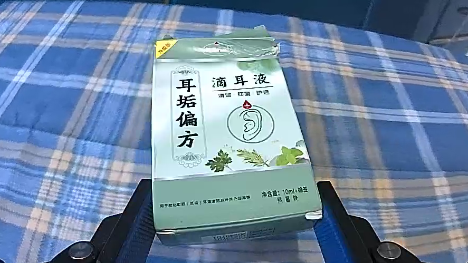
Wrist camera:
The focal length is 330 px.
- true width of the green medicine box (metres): 0.055
